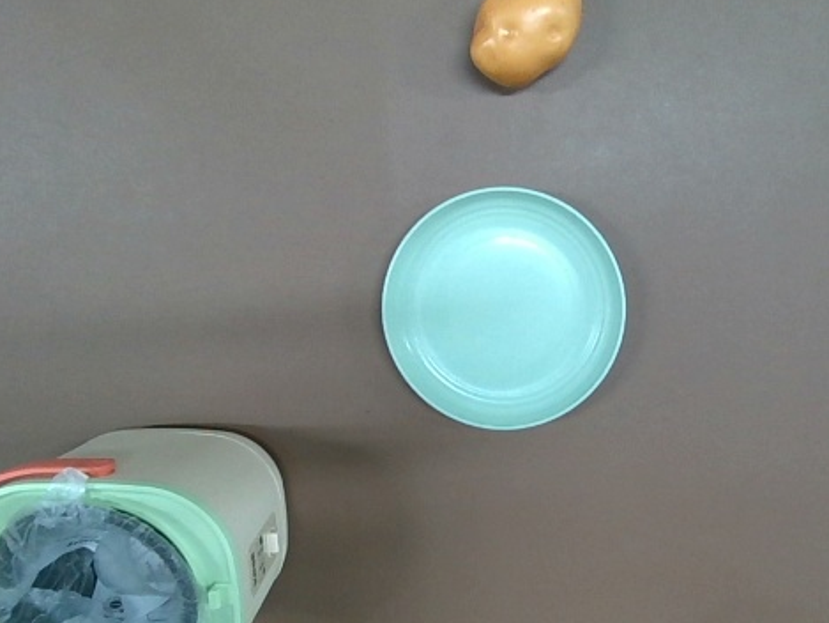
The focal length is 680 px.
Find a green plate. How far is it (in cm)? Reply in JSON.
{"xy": [502, 289], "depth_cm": 57.1}
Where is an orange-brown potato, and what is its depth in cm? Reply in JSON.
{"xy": [527, 25], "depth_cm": 48.3}
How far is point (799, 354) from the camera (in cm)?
59.9
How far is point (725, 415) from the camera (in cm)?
61.3
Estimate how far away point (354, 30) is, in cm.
52.6
